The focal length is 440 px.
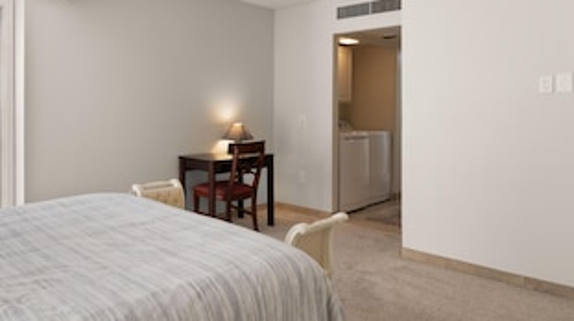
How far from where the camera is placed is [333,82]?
5.09 meters

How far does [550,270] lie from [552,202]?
1.54 feet

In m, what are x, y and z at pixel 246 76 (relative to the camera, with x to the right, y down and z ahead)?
(-0.53, -1.01, 5.15)

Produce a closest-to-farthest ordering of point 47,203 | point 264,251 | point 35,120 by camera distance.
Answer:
point 264,251, point 47,203, point 35,120

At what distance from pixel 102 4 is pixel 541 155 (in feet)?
11.9

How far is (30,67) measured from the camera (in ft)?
10.4

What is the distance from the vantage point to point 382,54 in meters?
6.91

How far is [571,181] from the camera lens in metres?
3.32

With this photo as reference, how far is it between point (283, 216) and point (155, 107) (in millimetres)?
2054

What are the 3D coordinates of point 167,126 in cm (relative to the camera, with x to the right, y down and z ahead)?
(-126, -35, 429)

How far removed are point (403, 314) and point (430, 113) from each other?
170 centimetres

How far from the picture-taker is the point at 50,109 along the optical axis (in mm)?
3341

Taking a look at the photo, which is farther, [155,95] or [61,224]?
[155,95]

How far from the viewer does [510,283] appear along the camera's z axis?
140 inches

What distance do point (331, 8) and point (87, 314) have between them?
181 inches

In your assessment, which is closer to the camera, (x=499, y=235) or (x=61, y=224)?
(x=61, y=224)

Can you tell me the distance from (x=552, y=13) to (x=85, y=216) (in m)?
3.26

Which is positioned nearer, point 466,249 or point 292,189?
point 466,249

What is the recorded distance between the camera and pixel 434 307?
304 cm

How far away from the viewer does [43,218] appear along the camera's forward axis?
6.44ft

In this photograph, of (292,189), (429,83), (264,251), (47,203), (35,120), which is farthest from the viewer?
(292,189)

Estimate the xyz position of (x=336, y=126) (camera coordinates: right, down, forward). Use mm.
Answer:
(503, -410, 5206)

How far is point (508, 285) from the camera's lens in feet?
11.7
